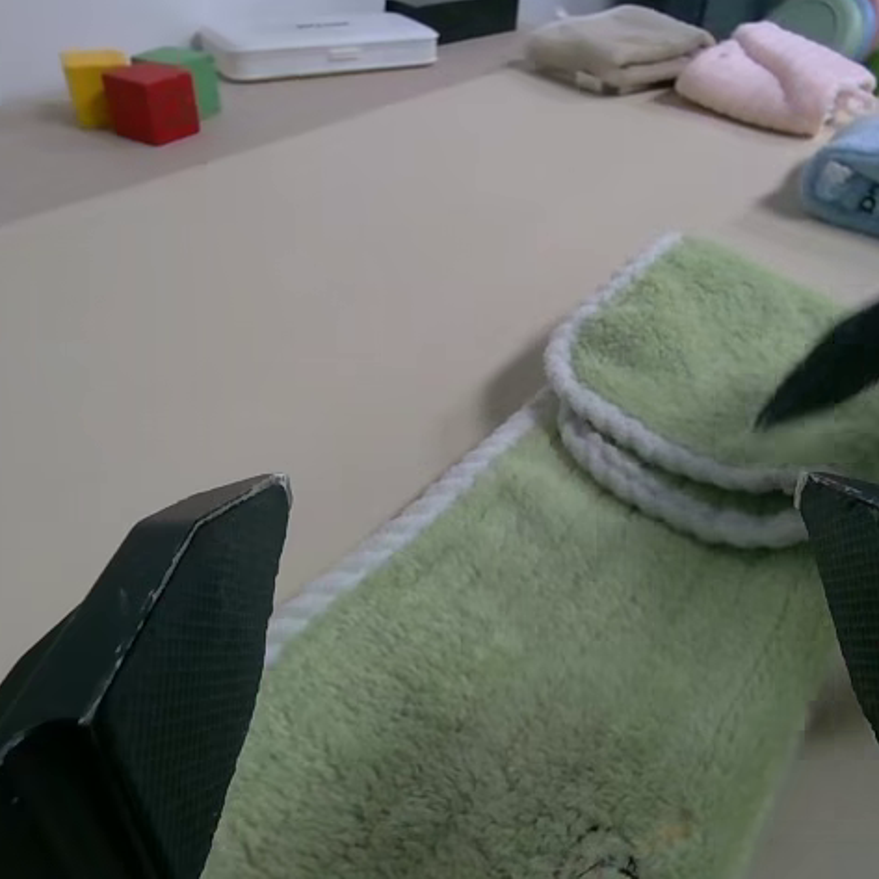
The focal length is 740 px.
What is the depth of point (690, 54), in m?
0.66
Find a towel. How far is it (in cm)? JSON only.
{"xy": [768, 78], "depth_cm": 60.0}
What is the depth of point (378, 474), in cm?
23.8
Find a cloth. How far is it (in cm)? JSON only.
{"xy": [629, 47], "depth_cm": 62.6}
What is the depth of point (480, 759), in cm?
16.3
